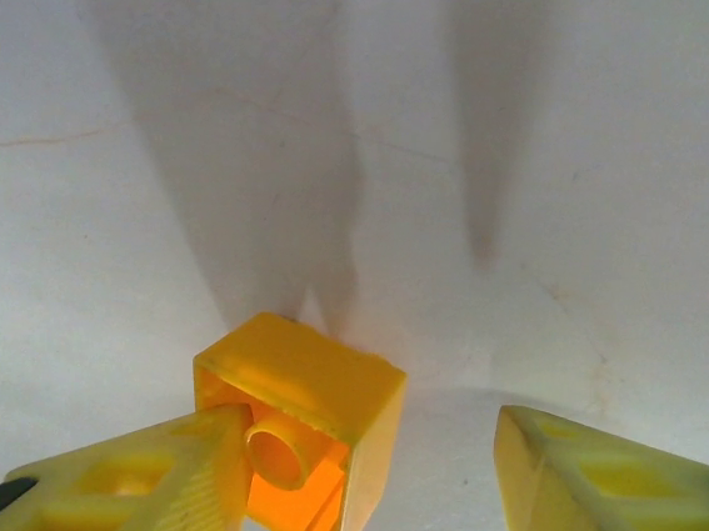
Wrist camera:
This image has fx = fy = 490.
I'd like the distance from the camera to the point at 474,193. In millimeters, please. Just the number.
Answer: 85
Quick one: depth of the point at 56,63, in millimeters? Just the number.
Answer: 89
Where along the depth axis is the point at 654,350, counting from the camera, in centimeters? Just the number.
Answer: 9
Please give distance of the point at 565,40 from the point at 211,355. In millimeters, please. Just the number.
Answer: 77
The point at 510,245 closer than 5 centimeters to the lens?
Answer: No.
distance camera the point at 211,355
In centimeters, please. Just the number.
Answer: 9
